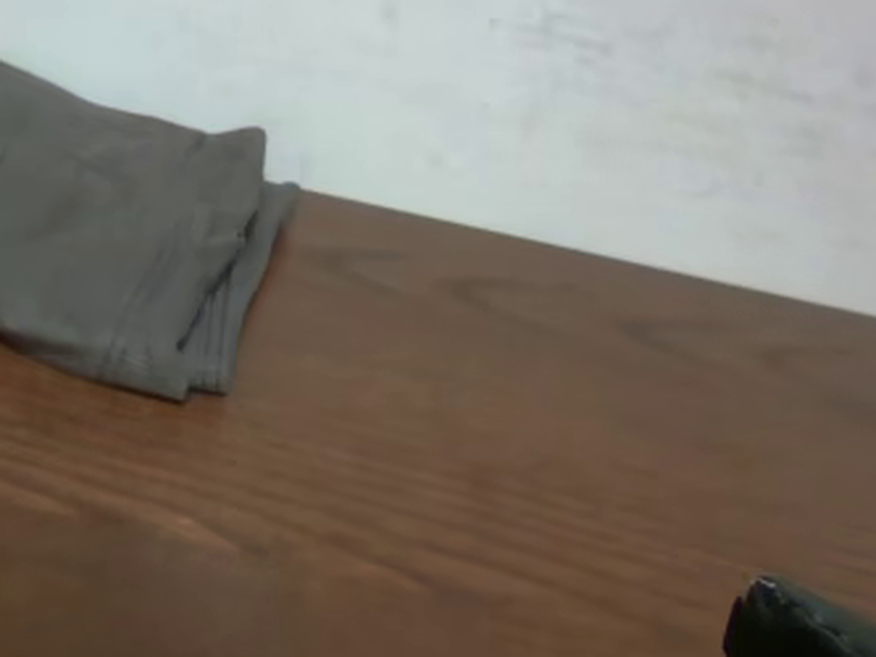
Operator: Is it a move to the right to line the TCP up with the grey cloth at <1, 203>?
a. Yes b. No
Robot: b
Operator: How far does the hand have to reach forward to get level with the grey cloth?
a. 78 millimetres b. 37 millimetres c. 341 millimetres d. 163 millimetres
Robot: c
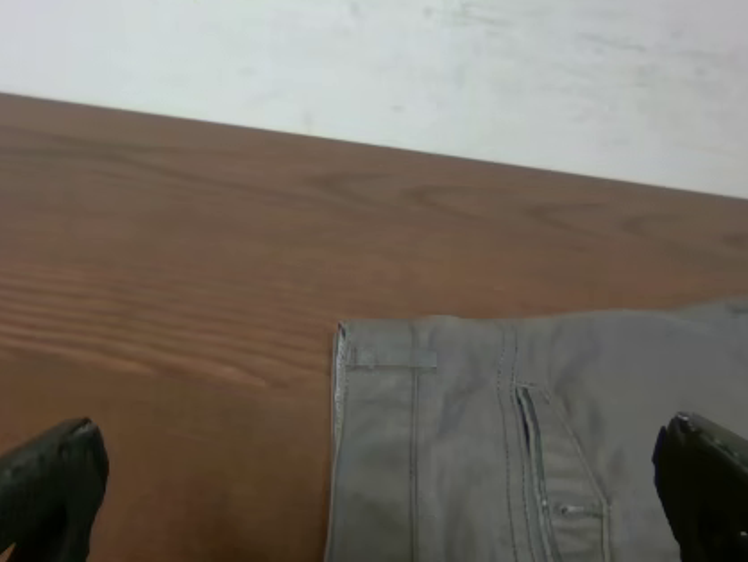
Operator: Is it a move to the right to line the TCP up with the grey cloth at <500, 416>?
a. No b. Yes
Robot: b
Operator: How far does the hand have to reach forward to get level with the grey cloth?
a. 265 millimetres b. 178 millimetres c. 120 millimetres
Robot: b
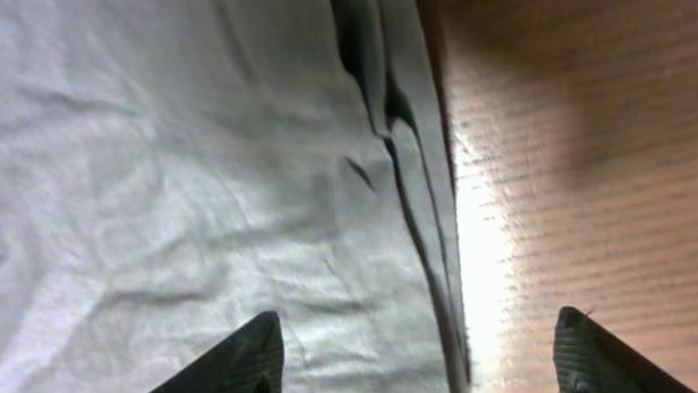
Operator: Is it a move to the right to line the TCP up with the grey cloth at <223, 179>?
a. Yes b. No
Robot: b
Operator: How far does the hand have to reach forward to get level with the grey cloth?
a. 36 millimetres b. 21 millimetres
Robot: a
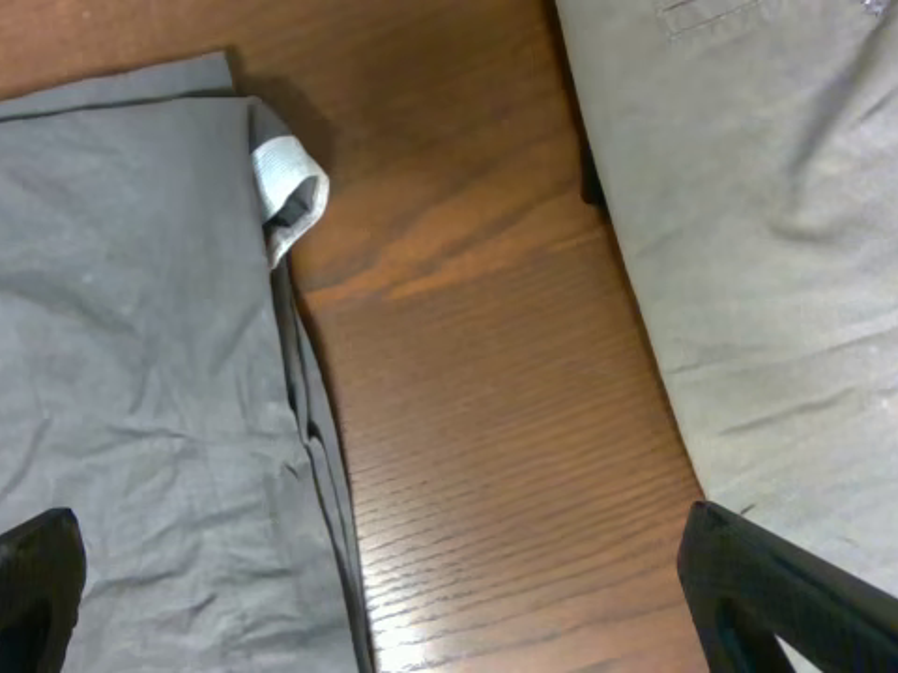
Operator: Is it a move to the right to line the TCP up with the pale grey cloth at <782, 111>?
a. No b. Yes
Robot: b
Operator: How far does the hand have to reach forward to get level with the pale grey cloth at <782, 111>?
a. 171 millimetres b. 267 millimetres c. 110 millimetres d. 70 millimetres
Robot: a
